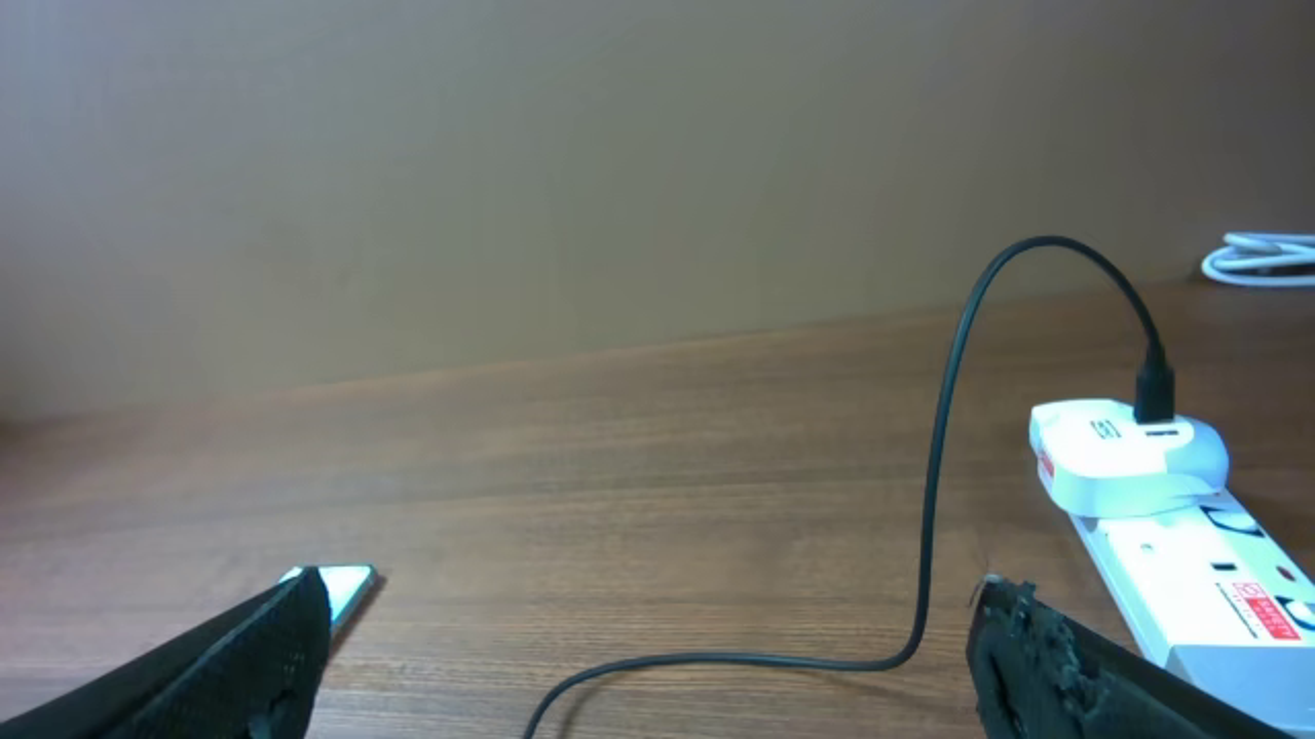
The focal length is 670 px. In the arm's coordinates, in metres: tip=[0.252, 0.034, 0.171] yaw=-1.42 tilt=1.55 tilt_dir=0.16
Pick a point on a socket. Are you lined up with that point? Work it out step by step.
Socket: at (1172, 555)
Going straight down, the gripper lands: below the picture
Offset right in the picture ≈ 0.188 m
Offset up in the picture ≈ 0.143 m
Picture right, in the arm's axes = (cos(yaw), sin(yaw)) = (cos(-1.42), sin(-1.42)) = (0.150, -0.989)
Picture up, in the arm's axes = (-sin(yaw), cos(yaw)) = (0.989, 0.150)
Move = offset right × picture right + offset up × picture up = 0.188 × (0.150, -0.989) + 0.143 × (0.989, 0.150) = (0.170, -0.164) m
Goal = tip + move = (0.252, 0.034) + (0.170, -0.164) = (0.422, -0.130) m
Length of the move = √(0.170² + (-0.164)²) = 0.236 m
Lined up (within 0.02 m)? 0.236 ≥ 0.02, so no
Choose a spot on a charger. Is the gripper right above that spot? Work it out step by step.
Charger: at (1131, 460)
Going straight down, the gripper lands: below the picture
Offset right in the picture ≈ 0.186 m
Offset up in the picture ≈ 0.173 m
Picture right, in the arm's axes = (cos(yaw), sin(yaw)) = (cos(-1.42), sin(-1.42)) = (0.150, -0.989)
Picture up, in the arm's axes = (-sin(yaw), cos(yaw)) = (0.989, 0.150)
Move = offset right × picture right + offset up × picture up = 0.186 × (0.150, -0.989) + 0.173 × (0.989, 0.150) = (0.199, -0.158) m
Goal = tip + move = (0.252, 0.034) + (0.199, -0.158) = (0.451, -0.124) m
Length of the move = √(0.199² + (-0.158)²) = 0.254 m
Lined up (within 0.02 m)? 0.254 ≥ 0.02, so no
